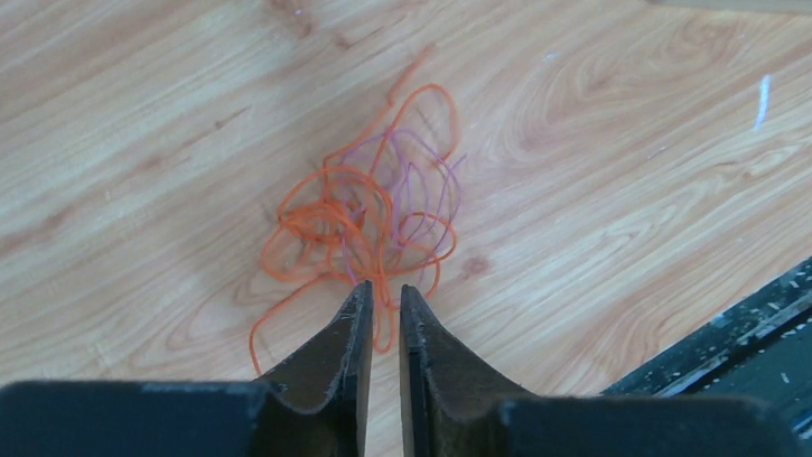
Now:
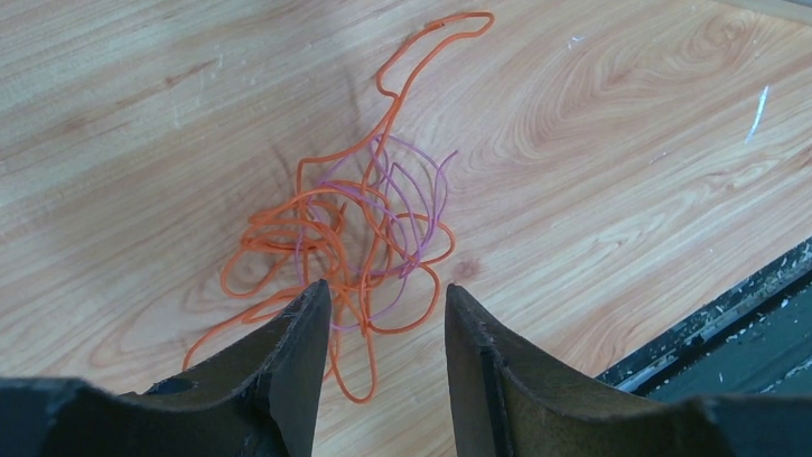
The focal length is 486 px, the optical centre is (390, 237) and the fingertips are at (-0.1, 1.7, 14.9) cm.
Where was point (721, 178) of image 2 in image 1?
[735, 167]
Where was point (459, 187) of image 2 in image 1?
[459, 191]
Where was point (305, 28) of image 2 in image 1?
[316, 75]
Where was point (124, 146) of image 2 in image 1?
[189, 174]
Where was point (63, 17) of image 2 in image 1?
[147, 88]
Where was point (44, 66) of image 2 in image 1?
[135, 122]
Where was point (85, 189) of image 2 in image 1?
[163, 208]
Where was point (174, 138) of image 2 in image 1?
[225, 165]
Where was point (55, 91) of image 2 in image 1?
[142, 139]
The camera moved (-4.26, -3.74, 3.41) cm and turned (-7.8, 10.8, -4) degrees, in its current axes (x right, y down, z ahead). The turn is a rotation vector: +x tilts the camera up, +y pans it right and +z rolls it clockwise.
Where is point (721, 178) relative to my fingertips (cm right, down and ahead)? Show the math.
Same point in image 1: (735, 167)
Lens distortion: small
With the camera's turn undone = (735, 167) rotated by (7.8, -10.8, 4) degrees = (624, 128)
Disparity in x = 624 - 721 = -97 px
Pixels from centre = 624 - 390 = 234 px
Depth = (focal length * move right - pixels from centre * move ahead) / disparity = (486 * (-4.26) - 234 * 3.41) / (-97) = (-2070.36 - 797.94) / (-97) = -2868.3 / (-97) = 29.6 cm
Right of the camera: about 20.5 cm
Down from the camera: about -3.6 cm
From the fingertips = (right, down, depth) - fingertips = (20.5, -3.6, 29.6) - (-0.1, 1.7, 14.9) = (20.6, -5.3, 14.7) cm
Would closing now pinch that exact spot? no
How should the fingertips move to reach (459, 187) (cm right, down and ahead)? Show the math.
Same point in image 1: (459, 191)
Lens distortion: small
With the camera's turn undone = (459, 191) rotated by (7.8, -10.8, 4) degrees = (373, 125)
Disparity in x = 373 - 459 = -86 px
Pixels from centre = 373 - 390 = -17 px
Depth = (focal length * move right - pixels from centre * move ahead) / disparity = (486 * (-4.26) - (-17) * 3.41) / (-86) = (-2070.36 - (-57.97)) / (-86) = -2012.39 / (-86) = 23.4 cm
Right of the camera = (x - centre x) * depth / focal length = (459 - 390) * 23.4 / 486 = 3.3 cm
Down from the camera = (y - centre y) * depth / focal length = (187 - 237) * 23.4 / 486 = -2.4 cm
From the fingertips = (right, down, depth) - fingertips = (3.3, -2.4, 23.4) - (-0.1, 1.7, 14.9) = (3.4, -4.1, 8.5) cm
Would closing now pinch that exact spot? no
